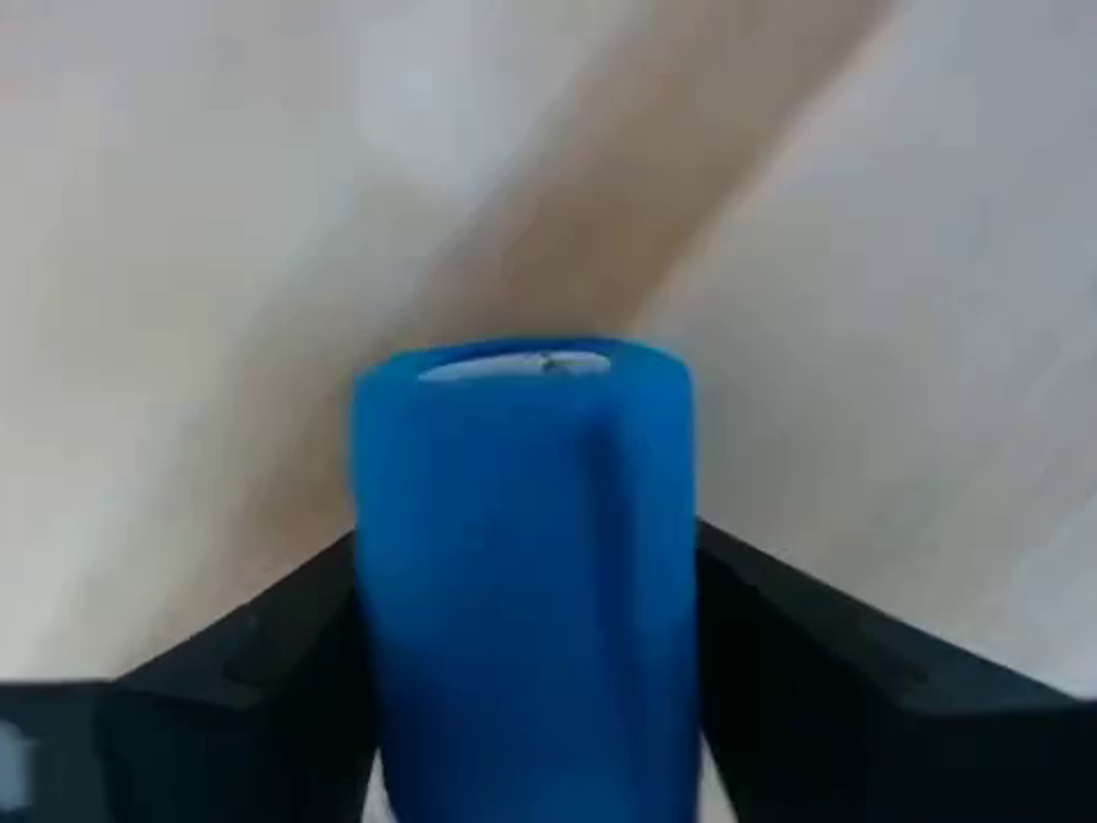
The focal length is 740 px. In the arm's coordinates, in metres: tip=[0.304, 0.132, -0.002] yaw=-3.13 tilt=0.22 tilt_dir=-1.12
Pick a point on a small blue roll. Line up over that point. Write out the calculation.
Small blue roll: pixel (522, 561)
Going straight down, the gripper lands at: (537, 547)
Error right in the picture ≈ -0.001 m
Error up in the picture ≈ 0.009 m
Picture right, in the arm's axes = (cos(yaw), sin(yaw)) = (cos(-3.13), sin(-3.13)) = (-1.000, -0.012)
Picture up, in the arm's axes = (-sin(yaw), cos(yaw)) = (0.012, -1.000)
Move = error right · picture right + error up · picture up = -0.001 · (-1.000, -0.012) + 0.009 · (0.012, -1.000) = (0.001, -0.009) m
New position = tip + move = (0.304, 0.132) + (0.001, -0.009) = (0.305, 0.123) m
Distance to move = √(0.001² + (-0.009)²) = 0.009 m
Lined up to begin with (within 0.02 m)? 0.009 < 0.02, so yes
